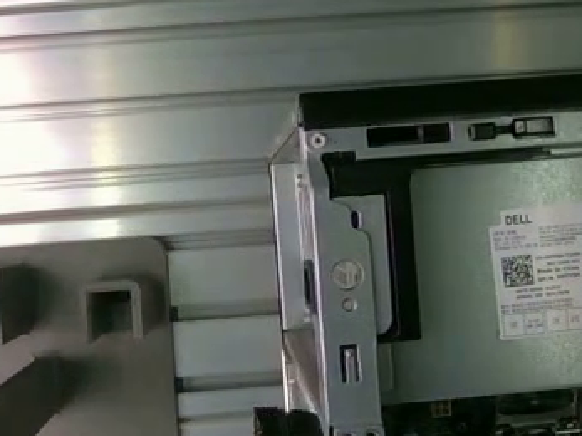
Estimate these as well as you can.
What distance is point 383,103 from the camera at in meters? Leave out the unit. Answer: 0.209
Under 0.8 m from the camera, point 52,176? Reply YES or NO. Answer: YES.
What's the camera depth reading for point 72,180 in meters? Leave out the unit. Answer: 0.365
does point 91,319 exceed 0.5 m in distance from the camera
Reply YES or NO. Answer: NO.
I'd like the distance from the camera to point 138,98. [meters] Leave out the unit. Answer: 0.368
